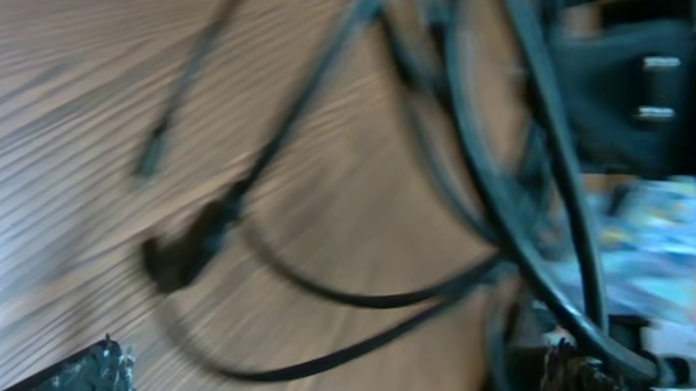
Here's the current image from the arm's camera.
lens-to-point at 12,40 distance: 29.3 centimeters
greater camera distance (the point at 23,26, the point at 387,196): the point at 387,196
the point at 544,354 z-depth: 52.1 centimeters
nearer of the point at 125,248 and the point at 532,383: the point at 125,248
the point at 505,327 depth estimate: 58.0 centimeters
Euclidean the point at 23,26–the point at 544,354: 59.0 centimeters
